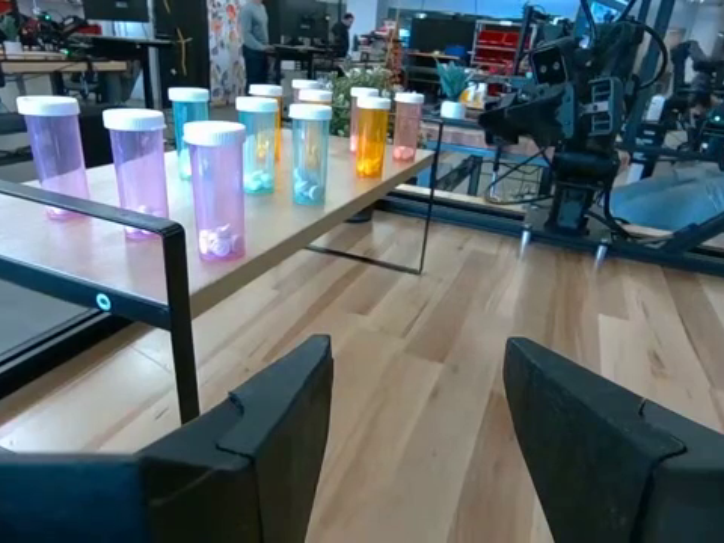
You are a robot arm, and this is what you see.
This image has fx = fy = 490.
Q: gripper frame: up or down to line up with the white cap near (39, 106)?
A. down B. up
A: B.
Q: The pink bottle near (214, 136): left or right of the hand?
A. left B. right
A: A.
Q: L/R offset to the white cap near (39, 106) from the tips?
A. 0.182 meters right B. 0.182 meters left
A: B.
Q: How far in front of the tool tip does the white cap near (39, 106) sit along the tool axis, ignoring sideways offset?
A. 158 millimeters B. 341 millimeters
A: A.
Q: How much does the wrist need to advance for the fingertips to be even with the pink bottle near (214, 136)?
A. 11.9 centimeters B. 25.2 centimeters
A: A.
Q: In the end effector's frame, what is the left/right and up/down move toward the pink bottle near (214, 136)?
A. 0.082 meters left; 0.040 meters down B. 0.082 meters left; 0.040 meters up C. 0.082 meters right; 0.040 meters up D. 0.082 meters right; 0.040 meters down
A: B.
